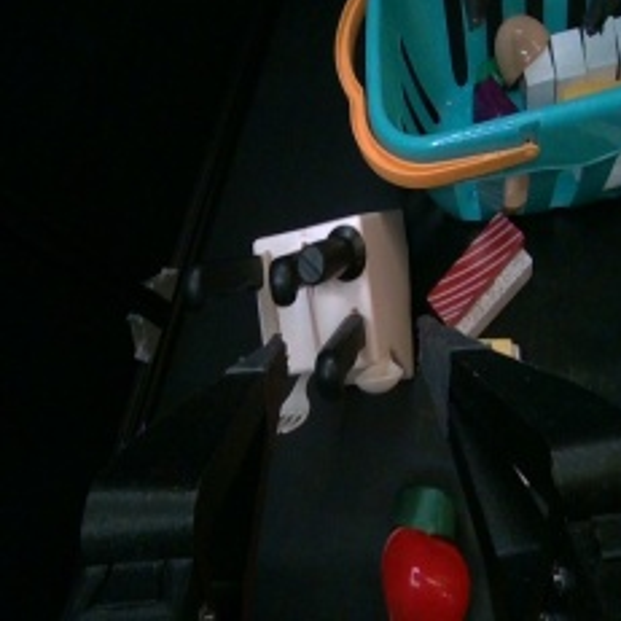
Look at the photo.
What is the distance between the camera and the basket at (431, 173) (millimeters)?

244 mm

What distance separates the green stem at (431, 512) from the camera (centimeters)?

27 cm

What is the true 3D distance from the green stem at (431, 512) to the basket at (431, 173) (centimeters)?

16 cm

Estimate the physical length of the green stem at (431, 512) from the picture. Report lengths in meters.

0.04 m

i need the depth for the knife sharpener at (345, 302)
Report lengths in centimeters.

24 cm

